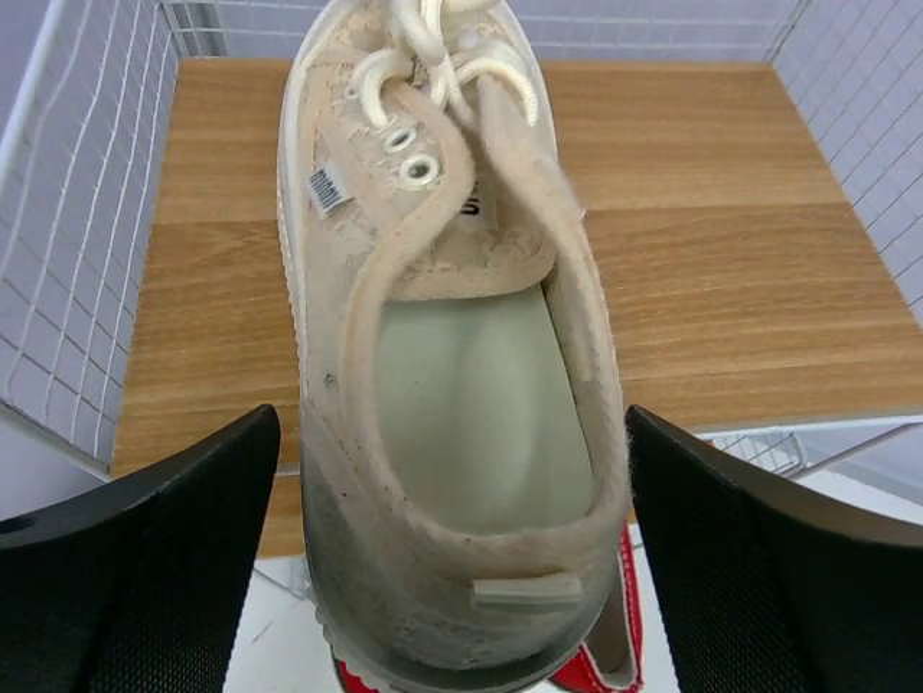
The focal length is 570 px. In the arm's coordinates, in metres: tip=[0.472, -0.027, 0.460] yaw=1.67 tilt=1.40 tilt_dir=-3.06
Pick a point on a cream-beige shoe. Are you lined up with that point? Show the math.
Cream-beige shoe: at (447, 361)
Going straight down, the gripper lands at: (450, 418)
Offset right in the picture ≈ -0.003 m
Offset up in the picture ≈ -0.001 m
Picture right, in the arm's axes = (cos(yaw), sin(yaw)) = (cos(1.67), sin(1.67)) = (-0.099, 0.995)
Picture up, in the arm's axes = (-sin(yaw), cos(yaw)) = (-0.995, -0.099)
Move = offset right · picture right + offset up · picture up = -0.003 · (-0.099, 0.995) + (-0.001) · (-0.995, -0.099) = (0.001, -0.003) m
Goal = tip + move = (0.472, -0.027) + (0.001, -0.003) = (0.473, -0.030) m
Distance to move = √(0.001² + (-0.003)²) = 0.003 m
Lined up (within 0.02 m)? 0.003 < 0.02, so yes
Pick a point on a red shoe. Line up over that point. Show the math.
Red shoe: at (599, 672)
Going straight down, the gripper lands at: (450, 418)
Offset right in the picture ≈ 0.075 m
Offset up in the picture ≈ -0.060 m
Picture right, in the arm's axes = (cos(yaw), sin(yaw)) = (cos(1.67), sin(1.67)) = (-0.099, 0.995)
Picture up, in the arm's axes = (-sin(yaw), cos(yaw)) = (-0.995, -0.099)
Move = offset right · picture right + offset up · picture up = 0.075 · (-0.099, 0.995) + (-0.060) · (-0.995, -0.099) = (0.052, 0.081) m
Goal = tip + move = (0.472, -0.027) + (0.052, 0.081) = (0.524, 0.054) m
Distance to move = √(0.052² + 0.081²) = 0.096 m
Already lined up (within 0.02 m)? 0.096 ≥ 0.02, so no
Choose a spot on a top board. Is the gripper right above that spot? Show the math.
Top board: at (721, 188)
Going straight down, the gripper lands at: (450, 418)
Offset right in the picture ≈ 0.121 m
Offset up in the picture ≈ 0.122 m
Picture right, in the arm's axes = (cos(yaw), sin(yaw)) = (cos(1.67), sin(1.67)) = (-0.099, 0.995)
Picture up, in the arm's axes = (-sin(yaw), cos(yaw)) = (-0.995, -0.099)
Move = offset right · picture right + offset up · picture up = 0.121 · (-0.099, 0.995) + 0.122 · (-0.995, -0.099) = (-0.133, 0.108) m
Goal = tip + move = (0.472, -0.027) + (-0.133, 0.108) = (0.339, 0.081) m
Distance to move = √((-0.133)² + 0.108²) = 0.171 m
Lined up (within 0.02 m)? 0.171 ≥ 0.02, so no
